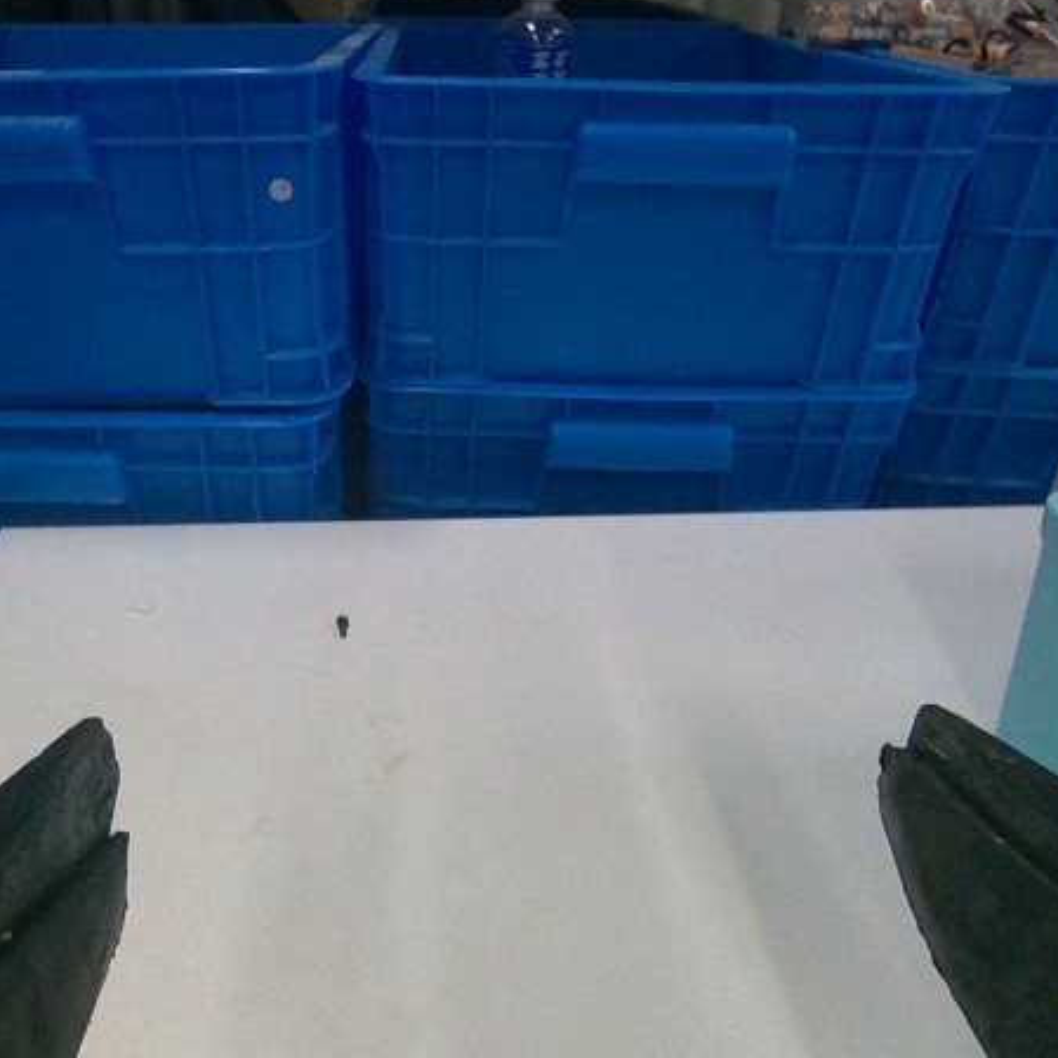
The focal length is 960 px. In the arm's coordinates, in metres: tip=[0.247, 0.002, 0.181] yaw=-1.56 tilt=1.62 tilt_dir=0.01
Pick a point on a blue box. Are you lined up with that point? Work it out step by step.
Blue box: pixel (458, 451)
Going straight down, the gripper lands: below the picture
Error right in the picture ~ 0.002 m
Error up in the picture ~ 0.420 m
Picture right, in the arm's axes = (cos(yaw), sin(yaw)) = (cos(-1.56), sin(-1.56)) = (0.011, -1.000)
Picture up, in the arm's axes = (-sin(yaw), cos(yaw)) = (1.000, 0.011)
Move = error right * picture right + error up * picture up = 0.002 * (0.011, -1.000) + 0.420 * (1.000, 0.011) = (0.420, 0.003) m
Goal = tip + move = (0.247, 0.002) + (0.420, 0.003) = (0.667, 0.005) m
Length of the move = sqrt(0.420**2 + 0.003**2) = 0.420 m
Lined up (within 0.02 m)? 0.420 >= 0.02, so no
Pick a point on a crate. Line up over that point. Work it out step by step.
Crate: pixel (17, 215)
Going straight down, the gripper lands: below the picture
Error right in the picture ~ -0.198 m
Error up in the picture ~ 0.370 m
Picture right, in the arm's axes = (cos(yaw), sin(yaw)) = (cos(-1.56), sin(-1.56)) = (0.011, -1.000)
Picture up, in the arm's axes = (-sin(yaw), cos(yaw)) = (1.000, 0.011)
Move = error right * picture right + error up * picture up = -0.198 * (0.011, -1.000) + 0.370 * (1.000, 0.011) = (0.368, 0.202) m
Goal = tip + move = (0.247, 0.002) + (0.368, 0.202) = (0.615, 0.204) m
Length of the move = sqrt(0.368**2 + 0.202**2) = 0.420 m
Lined up before moving (within 0.02 m)? 0.420 >= 0.02, so no
